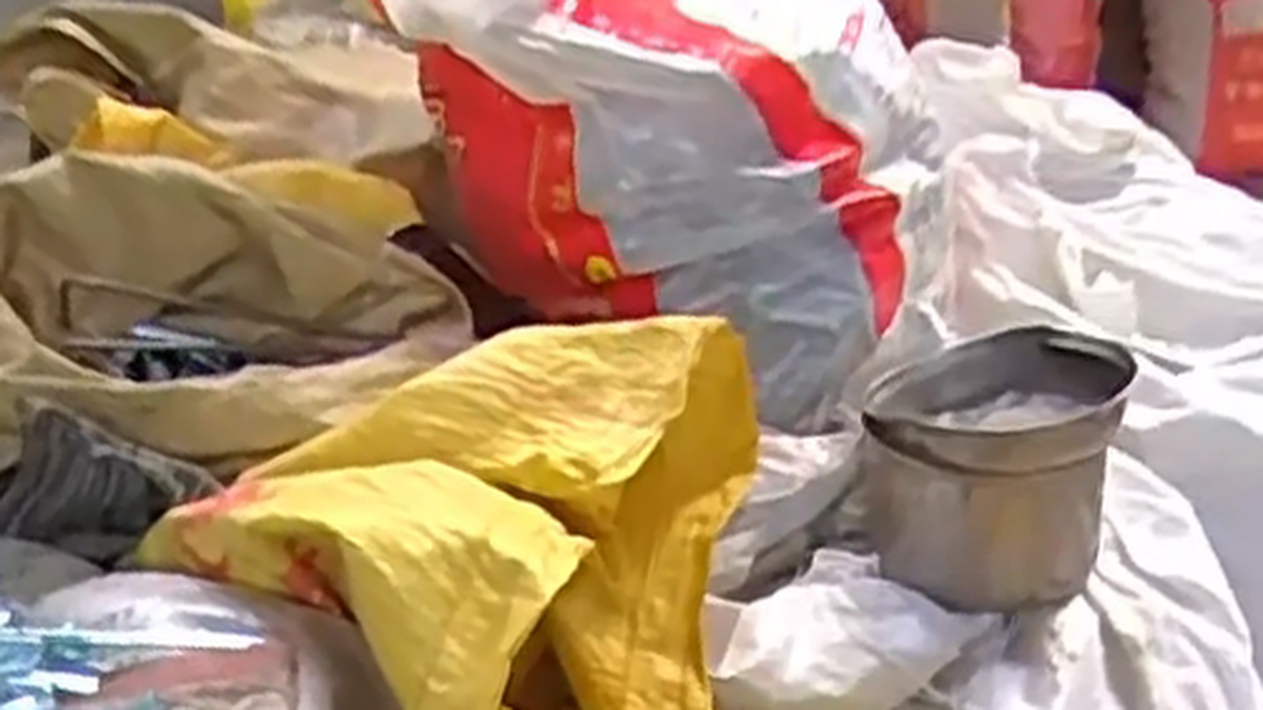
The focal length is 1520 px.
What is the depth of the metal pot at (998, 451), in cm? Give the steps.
Edges: (1000, 330), (1000, 613)
True size ≈ 16.4 cm
Size in the image = 613 - 330 = 283 px
Distance = focal length · true size / size in the image = 1520 · 16.4 / 283 = 88.1 cm
